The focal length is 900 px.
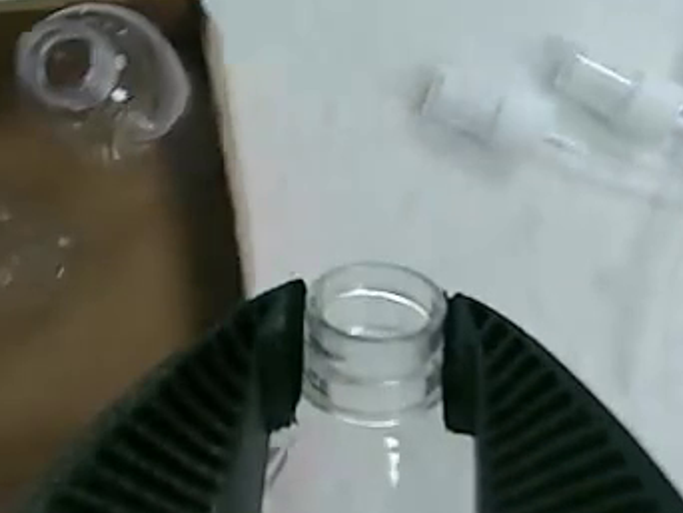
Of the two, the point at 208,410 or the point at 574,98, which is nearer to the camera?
the point at 208,410

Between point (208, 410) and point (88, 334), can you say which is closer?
point (208, 410)

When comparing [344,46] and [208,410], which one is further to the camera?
[344,46]

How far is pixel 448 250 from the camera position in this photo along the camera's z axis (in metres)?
0.32

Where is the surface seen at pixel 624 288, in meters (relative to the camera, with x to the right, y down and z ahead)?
(0.103, 0.012, 0.322)

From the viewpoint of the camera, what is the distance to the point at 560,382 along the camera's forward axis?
11.5cm

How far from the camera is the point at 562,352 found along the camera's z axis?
0.32m

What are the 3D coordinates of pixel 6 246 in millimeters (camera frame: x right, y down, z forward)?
(-117, -4, 325)

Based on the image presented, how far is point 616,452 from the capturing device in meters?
0.10

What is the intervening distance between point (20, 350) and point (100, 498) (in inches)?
9.52

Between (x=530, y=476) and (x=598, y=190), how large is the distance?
0.24m

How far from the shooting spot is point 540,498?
9.5 cm

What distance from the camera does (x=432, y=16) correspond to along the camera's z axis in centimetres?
33.2

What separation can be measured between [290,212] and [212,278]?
36mm

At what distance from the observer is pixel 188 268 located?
1.056ft

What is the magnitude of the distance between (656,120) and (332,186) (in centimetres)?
12.2

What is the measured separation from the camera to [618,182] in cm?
32.5

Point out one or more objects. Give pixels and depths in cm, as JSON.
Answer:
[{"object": "cardboard box", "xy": [220, 176], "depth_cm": 32.3}]
